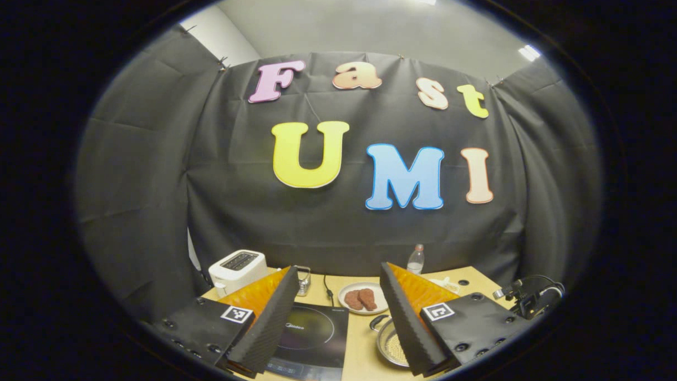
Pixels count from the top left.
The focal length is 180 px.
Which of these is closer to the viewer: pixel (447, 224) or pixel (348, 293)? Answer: pixel (348, 293)
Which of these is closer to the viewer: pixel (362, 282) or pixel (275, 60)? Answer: pixel (362, 282)
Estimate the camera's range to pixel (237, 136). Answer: roughly 743 mm
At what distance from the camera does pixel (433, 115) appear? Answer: roughly 700 mm
